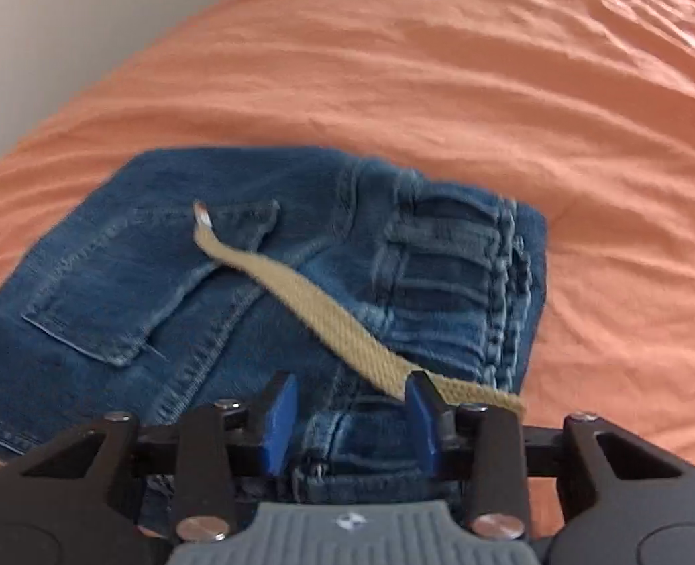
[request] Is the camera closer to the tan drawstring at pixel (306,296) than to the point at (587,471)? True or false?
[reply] false
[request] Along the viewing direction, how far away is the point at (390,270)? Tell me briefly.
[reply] 227 millimetres, roughly.
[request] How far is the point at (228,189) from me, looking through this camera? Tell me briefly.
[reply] About 314 millimetres from the camera.
